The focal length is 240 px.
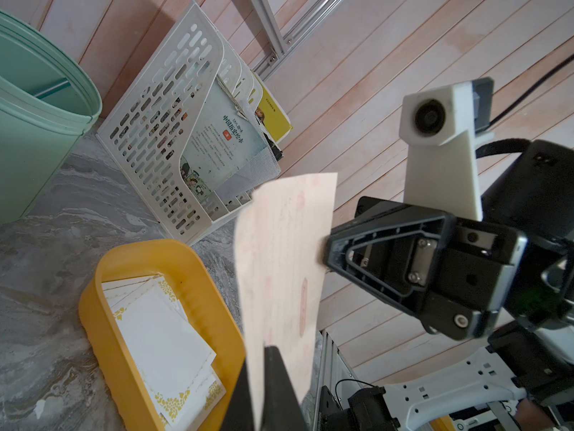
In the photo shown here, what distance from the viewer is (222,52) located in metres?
0.347

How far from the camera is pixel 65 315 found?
0.746ft

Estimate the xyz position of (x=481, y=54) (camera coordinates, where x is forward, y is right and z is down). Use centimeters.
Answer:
(63.7, 45.9, -35.9)

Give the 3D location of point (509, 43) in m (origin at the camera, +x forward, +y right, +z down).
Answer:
(0.626, 0.510, -0.373)

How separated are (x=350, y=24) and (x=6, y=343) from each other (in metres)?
0.858

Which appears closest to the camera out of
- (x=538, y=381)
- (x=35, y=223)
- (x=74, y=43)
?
(x=35, y=223)

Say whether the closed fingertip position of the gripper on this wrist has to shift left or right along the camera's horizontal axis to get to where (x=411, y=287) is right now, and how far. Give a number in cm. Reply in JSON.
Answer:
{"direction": "right", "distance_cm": 8.7}

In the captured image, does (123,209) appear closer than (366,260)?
No

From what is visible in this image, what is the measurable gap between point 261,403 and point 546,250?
227 mm

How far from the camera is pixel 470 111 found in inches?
6.15

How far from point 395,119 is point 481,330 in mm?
635

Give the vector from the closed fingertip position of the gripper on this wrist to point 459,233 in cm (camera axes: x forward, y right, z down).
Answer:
(7.1, 11.7, -4.1)

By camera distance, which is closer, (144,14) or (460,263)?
(460,263)

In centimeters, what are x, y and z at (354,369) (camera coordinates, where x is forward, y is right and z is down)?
(79.0, 21.2, 46.2)

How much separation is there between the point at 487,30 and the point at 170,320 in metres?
0.886

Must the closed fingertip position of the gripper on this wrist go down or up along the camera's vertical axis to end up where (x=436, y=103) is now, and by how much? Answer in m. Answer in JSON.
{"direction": "up", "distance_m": 0.116}

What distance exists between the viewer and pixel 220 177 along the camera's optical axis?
43.2cm

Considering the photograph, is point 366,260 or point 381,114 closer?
point 366,260

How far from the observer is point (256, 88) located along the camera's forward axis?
0.560m

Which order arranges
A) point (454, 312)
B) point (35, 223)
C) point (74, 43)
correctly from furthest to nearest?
point (74, 43), point (35, 223), point (454, 312)

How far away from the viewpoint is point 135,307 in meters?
0.282

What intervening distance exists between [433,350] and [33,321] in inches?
35.18

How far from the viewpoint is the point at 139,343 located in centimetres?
26.4

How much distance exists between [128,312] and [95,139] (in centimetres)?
30.2

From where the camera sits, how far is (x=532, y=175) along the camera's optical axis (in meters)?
0.199

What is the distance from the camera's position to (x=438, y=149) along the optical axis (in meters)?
0.170

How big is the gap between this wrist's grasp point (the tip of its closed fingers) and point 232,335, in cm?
28.5
